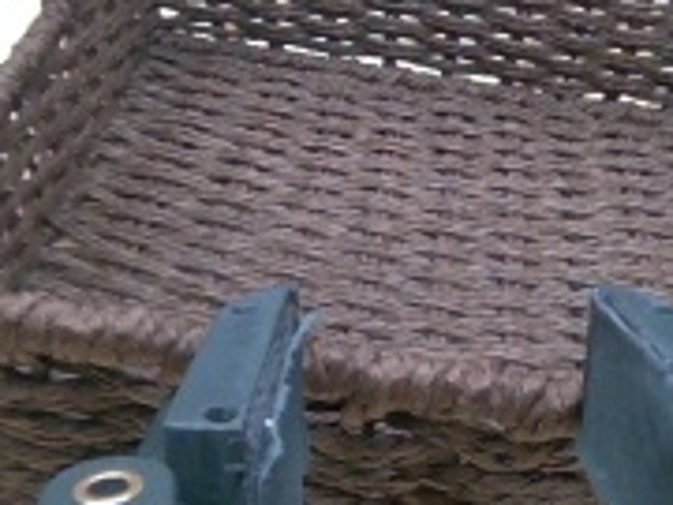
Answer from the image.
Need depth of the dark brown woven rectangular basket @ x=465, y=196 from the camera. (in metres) 0.314
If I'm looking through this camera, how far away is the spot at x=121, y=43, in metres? 0.350
